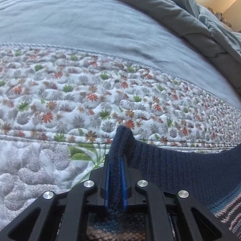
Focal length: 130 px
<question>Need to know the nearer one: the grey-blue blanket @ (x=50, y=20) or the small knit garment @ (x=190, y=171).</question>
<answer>the small knit garment</answer>
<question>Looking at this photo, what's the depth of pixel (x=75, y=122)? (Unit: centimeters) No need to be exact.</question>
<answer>14cm</answer>
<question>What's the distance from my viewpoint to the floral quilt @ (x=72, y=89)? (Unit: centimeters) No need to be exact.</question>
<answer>16cm</answer>
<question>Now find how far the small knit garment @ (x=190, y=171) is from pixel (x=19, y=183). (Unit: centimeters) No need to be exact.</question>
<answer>20cm</answer>
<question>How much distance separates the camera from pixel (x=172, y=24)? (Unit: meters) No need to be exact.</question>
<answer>0.39m</answer>
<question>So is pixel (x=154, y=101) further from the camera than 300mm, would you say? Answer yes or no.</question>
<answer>no</answer>
